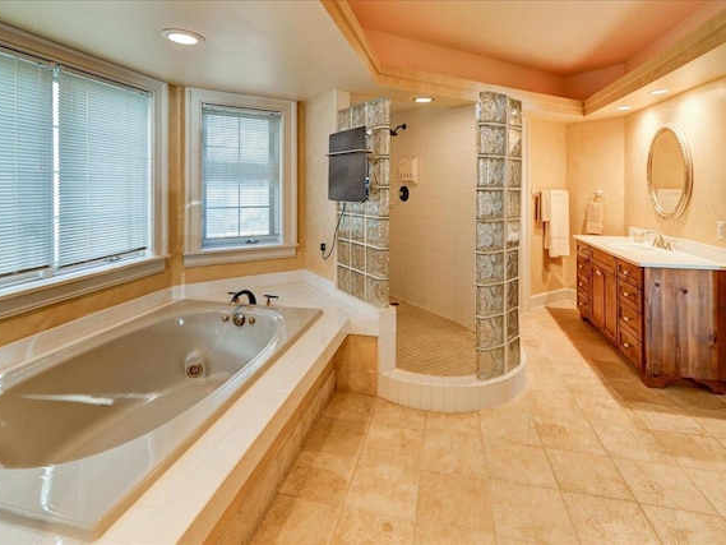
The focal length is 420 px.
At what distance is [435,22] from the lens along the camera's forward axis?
3.48 meters

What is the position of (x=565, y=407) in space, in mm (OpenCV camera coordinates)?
(1328, 886, 2796)

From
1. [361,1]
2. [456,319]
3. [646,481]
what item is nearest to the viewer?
[646,481]

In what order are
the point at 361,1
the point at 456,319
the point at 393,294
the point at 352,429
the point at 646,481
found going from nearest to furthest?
the point at 646,481, the point at 352,429, the point at 361,1, the point at 456,319, the point at 393,294

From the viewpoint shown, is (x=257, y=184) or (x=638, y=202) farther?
(x=638, y=202)

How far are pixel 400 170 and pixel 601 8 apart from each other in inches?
86.4

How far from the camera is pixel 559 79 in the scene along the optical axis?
4.97 m

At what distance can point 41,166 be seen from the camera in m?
2.10

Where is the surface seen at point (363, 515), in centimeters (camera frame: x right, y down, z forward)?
(0, 104, 182)

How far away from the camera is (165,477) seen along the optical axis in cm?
123

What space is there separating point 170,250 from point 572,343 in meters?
3.60

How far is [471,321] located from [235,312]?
224 centimetres

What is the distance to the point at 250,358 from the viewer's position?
8.91 feet

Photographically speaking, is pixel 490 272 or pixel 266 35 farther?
pixel 490 272

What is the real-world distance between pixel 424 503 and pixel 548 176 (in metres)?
4.32

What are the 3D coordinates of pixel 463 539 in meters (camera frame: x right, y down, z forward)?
(0.40, 1.07, 1.70)

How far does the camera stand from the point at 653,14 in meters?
3.41

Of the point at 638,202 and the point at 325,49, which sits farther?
the point at 638,202

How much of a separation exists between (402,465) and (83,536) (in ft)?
4.92

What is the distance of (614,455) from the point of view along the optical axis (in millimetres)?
2273

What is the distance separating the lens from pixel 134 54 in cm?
235

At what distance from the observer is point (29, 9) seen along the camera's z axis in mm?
1780

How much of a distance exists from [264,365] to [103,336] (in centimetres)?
105
